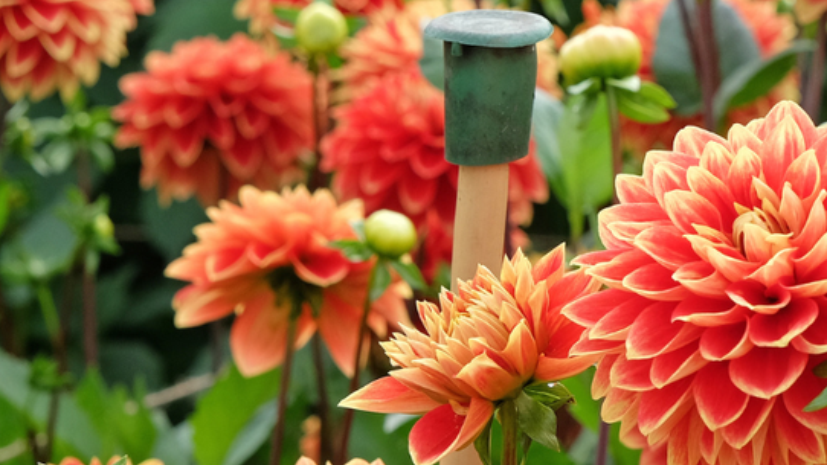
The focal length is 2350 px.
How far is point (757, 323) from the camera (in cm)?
69.9
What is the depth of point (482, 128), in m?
0.801
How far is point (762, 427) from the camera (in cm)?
71.3
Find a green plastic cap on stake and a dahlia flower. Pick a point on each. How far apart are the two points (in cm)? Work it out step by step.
Green plastic cap on stake: pixel (489, 83), depth ≈ 79.8 cm
Dahlia flower: pixel (769, 304), depth ≈ 70.1 cm
Offset across the image ≈ 12.0 cm
Depth offset = 79.8 − 70.1 = 9.7 cm
Straight-line distance = √(offset across the image² + depth offset²) = √(12.0² + 9.7²) = 15.4 cm
